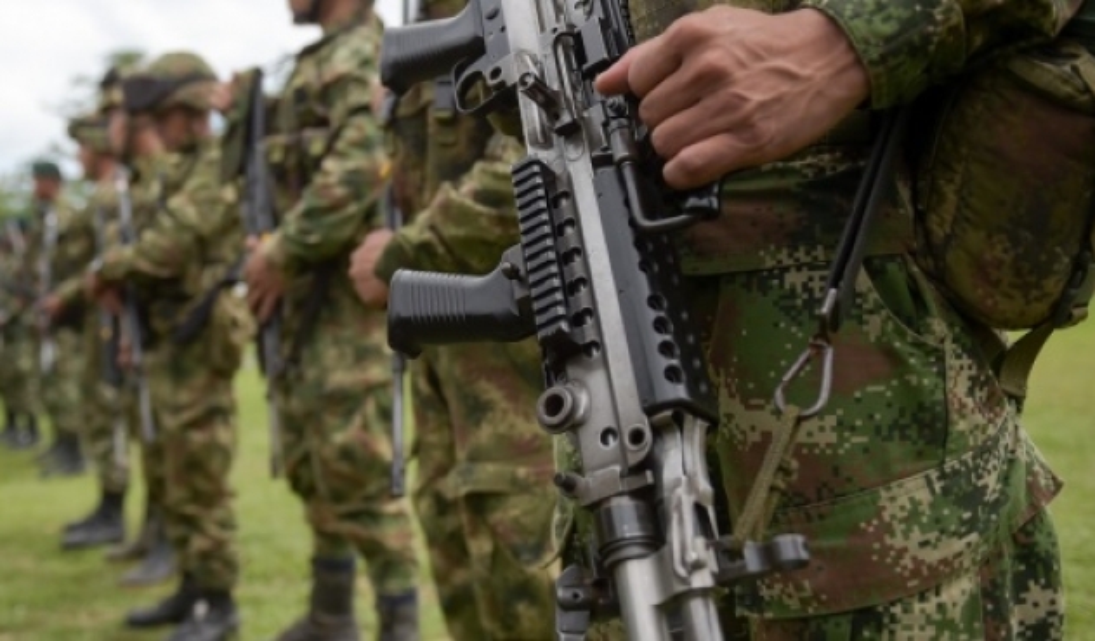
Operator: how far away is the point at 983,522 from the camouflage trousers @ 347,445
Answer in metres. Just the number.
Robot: 2.173
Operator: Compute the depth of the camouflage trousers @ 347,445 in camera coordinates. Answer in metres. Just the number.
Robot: 4.547
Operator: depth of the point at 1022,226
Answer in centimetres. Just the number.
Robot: 267.9
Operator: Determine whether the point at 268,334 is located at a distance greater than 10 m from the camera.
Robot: Nope.
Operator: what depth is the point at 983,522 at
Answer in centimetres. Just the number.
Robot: 270.0
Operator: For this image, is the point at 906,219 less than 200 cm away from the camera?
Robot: Nope.
